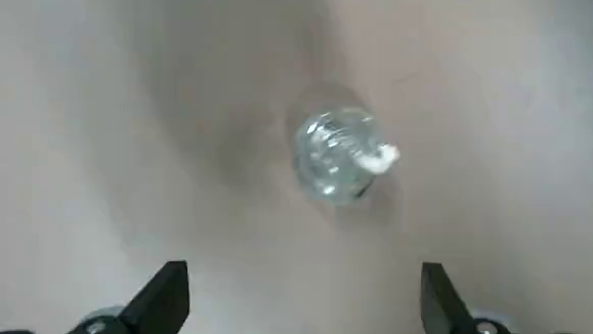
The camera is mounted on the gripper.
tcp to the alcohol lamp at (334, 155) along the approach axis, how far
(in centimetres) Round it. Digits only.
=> 21
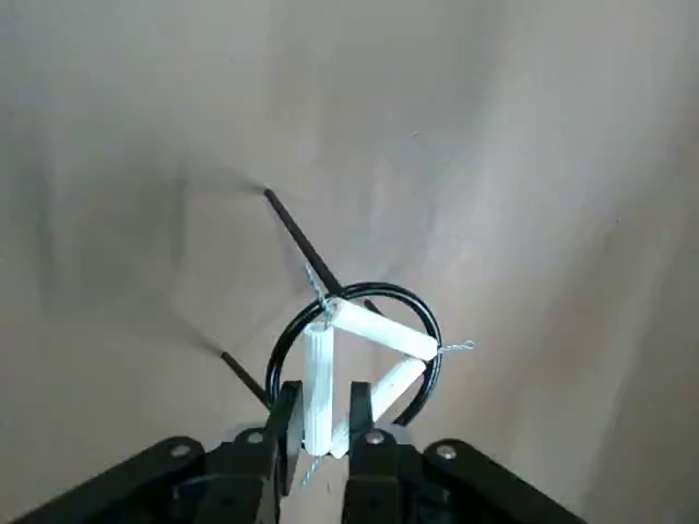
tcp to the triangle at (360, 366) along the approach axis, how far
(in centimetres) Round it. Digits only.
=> 18
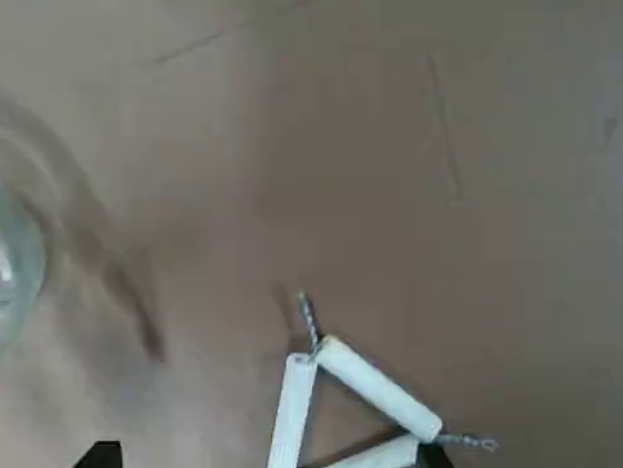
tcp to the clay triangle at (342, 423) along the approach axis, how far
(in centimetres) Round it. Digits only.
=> 4
